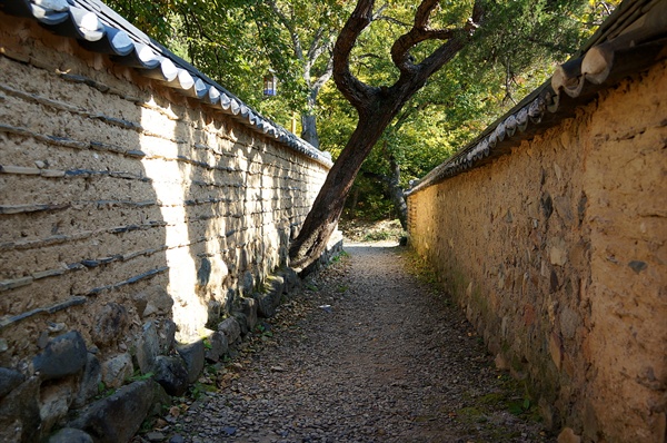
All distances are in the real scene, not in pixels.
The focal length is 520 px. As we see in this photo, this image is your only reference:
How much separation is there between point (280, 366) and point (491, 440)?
2.30 meters

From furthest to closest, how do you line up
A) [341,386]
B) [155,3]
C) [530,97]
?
[155,3] → [341,386] → [530,97]

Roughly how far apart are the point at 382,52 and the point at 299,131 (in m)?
7.27

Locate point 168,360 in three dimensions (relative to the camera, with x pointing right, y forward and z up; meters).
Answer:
(-1.16, 3.66, -0.98)

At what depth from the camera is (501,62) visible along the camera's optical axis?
6559 millimetres

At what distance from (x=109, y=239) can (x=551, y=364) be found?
280 centimetres

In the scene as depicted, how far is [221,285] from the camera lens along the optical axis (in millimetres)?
5172

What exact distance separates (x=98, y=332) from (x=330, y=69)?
1667cm

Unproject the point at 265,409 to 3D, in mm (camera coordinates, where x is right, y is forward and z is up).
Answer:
(-511, 3879, -1400)

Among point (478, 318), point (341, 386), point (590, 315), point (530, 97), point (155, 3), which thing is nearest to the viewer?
point (590, 315)

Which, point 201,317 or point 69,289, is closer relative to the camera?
point 69,289

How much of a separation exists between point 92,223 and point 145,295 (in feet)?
2.57

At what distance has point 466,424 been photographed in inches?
135

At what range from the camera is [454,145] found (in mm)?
20922

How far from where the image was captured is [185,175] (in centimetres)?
434

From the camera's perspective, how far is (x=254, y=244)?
6551 mm

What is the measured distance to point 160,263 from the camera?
3.84m

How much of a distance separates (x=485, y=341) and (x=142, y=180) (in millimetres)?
3513

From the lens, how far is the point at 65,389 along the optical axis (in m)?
2.55

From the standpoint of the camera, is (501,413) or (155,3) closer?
(501,413)

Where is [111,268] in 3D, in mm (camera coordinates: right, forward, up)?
(-1338, 3131, -285)

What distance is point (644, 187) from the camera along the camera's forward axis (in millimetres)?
2133

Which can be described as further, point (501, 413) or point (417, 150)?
point (417, 150)
